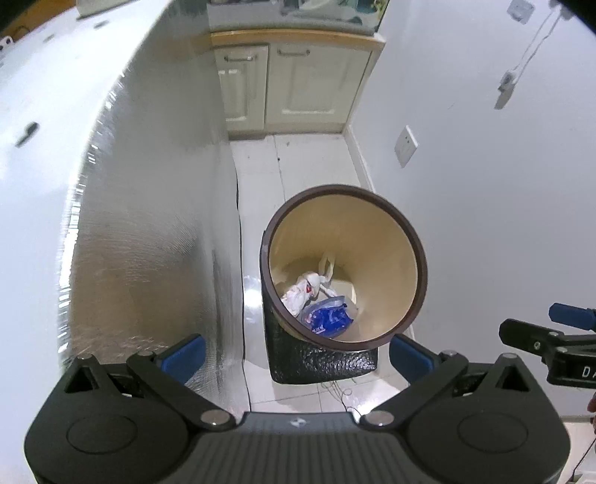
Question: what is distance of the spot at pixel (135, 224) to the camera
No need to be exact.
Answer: 7 inches

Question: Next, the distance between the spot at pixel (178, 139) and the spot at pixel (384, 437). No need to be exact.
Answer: 14 inches

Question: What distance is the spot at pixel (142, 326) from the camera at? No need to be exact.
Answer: 7 inches

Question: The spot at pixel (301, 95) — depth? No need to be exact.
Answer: 35 inches

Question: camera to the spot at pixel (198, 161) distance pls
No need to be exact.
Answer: 16 inches

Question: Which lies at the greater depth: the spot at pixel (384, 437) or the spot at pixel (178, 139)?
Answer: The spot at pixel (178, 139)

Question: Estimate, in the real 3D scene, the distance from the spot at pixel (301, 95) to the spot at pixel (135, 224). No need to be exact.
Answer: 38 inches

